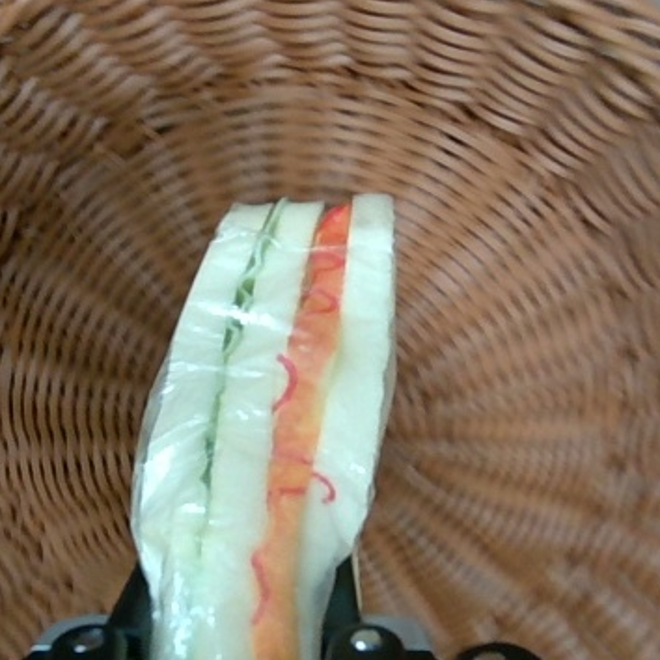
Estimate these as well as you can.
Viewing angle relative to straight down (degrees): 12 deg
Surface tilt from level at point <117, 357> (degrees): 4 deg
